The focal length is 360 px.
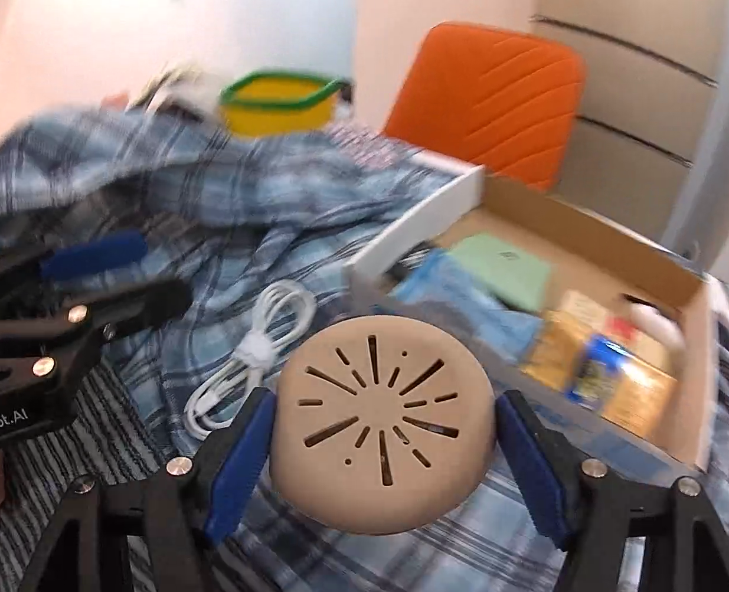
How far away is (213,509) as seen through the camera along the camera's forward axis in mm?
65

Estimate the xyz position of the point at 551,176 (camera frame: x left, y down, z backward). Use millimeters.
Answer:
(-279, -181, -473)

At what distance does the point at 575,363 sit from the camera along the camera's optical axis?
17.0 cm

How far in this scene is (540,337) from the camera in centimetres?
18.3

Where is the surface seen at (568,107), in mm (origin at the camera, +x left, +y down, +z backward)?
(-298, -282, -421)

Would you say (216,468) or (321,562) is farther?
(321,562)

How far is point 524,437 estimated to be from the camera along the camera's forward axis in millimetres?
85

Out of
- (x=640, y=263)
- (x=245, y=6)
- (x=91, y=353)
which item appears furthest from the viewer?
(x=245, y=6)

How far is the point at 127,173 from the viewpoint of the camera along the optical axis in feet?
0.58

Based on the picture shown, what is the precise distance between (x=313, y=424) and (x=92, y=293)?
88 mm

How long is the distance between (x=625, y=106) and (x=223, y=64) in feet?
8.49

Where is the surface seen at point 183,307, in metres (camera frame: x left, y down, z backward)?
(0.071, 0.004, -0.129)

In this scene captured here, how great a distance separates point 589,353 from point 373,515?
14.8cm

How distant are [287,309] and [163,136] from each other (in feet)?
0.57

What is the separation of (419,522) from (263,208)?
0.25 m

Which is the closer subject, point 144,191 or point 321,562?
point 321,562

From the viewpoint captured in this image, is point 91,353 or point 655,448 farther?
point 655,448

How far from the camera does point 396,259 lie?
0.25 m

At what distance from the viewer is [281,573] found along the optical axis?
0.375ft

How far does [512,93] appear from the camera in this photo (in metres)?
0.49

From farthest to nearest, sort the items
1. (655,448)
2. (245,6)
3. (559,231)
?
(245,6) → (559,231) → (655,448)

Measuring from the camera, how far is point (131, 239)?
15.4cm

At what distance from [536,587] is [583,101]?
102.0cm
